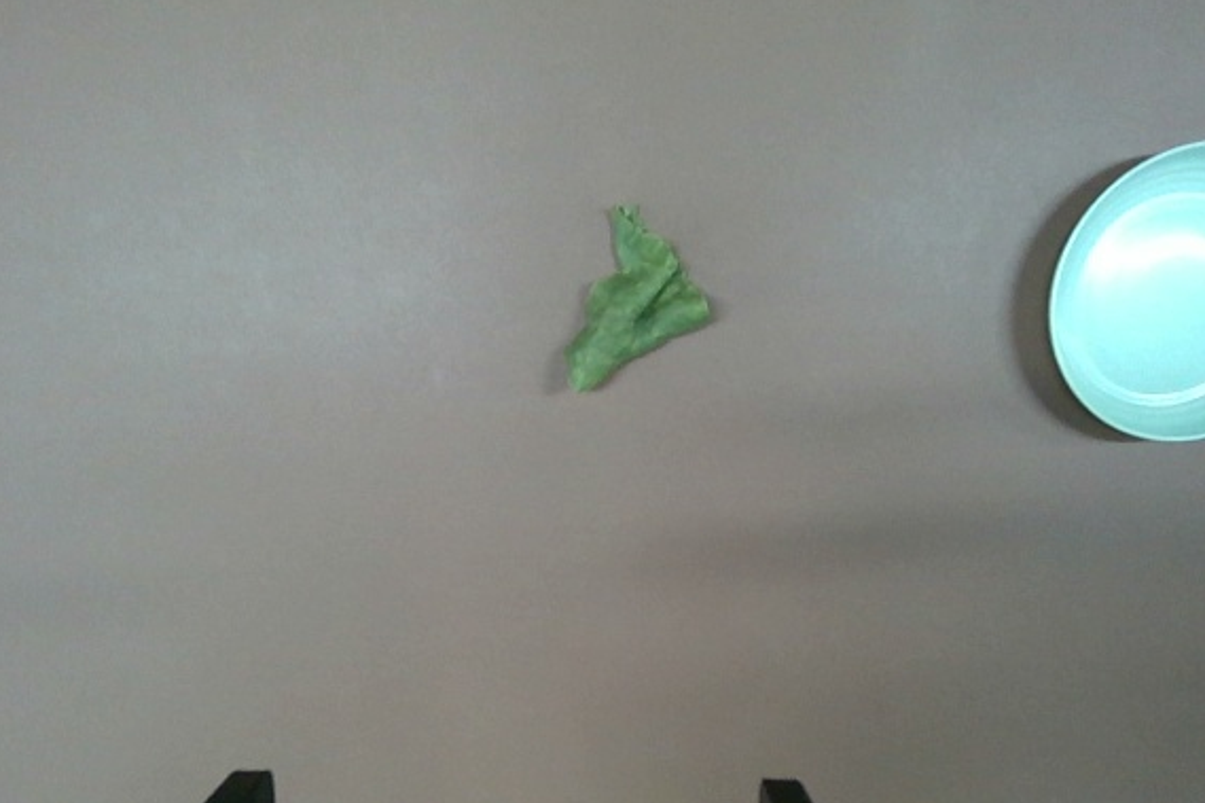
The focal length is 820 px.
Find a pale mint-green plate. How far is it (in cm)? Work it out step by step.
Location: (1155, 289)
Edges: (1144, 162), (1144, 439)
Size in pixels = 439 − 162 = 277 px
Actual size ≈ 18.7 cm
Distance = focal length × actual size ÷ size in pixels = 820 × 18.7 ÷ 277 = 55.4 cm
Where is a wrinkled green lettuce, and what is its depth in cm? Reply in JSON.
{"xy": [638, 329], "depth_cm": 57.2}
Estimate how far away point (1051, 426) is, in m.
0.601
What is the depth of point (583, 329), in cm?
58.6
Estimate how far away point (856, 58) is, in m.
0.547
